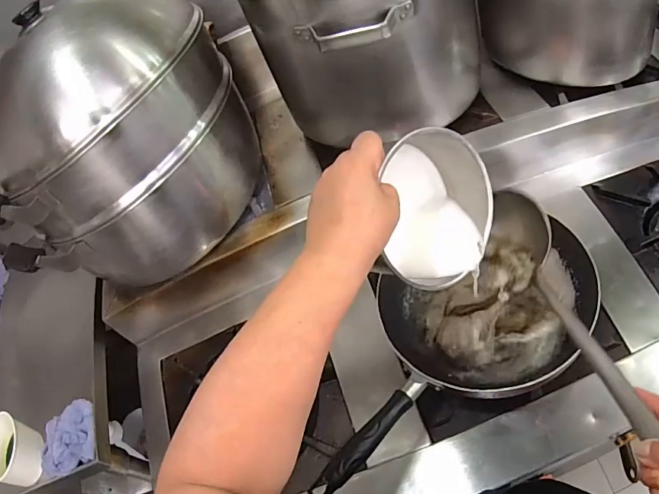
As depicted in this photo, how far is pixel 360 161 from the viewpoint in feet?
1.23

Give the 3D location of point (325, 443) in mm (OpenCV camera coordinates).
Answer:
(-11, 267, 607)

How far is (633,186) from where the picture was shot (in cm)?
70.1

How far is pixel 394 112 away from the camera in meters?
0.73

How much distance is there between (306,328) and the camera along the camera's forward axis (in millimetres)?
333

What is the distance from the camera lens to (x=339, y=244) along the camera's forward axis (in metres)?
0.35

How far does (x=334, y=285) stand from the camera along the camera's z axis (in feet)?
1.13

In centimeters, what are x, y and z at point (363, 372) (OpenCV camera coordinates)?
(4.7, 17.9, 65.8)

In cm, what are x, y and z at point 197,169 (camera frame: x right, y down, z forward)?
(-19.2, -11.5, 66.1)

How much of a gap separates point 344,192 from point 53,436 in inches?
25.06

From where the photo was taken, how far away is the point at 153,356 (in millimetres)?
801

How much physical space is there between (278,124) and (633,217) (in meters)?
0.66

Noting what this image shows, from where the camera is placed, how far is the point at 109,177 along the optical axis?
590 mm

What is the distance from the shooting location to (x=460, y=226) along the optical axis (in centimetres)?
50.2

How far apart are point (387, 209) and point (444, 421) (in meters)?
0.34
